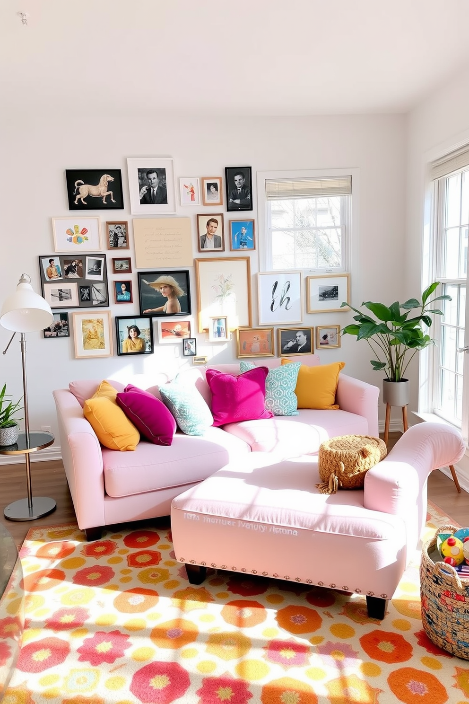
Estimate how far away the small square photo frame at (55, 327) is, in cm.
432.0
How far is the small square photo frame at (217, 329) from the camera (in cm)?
453.5
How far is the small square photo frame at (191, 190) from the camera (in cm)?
438.3
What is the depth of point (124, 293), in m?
4.383
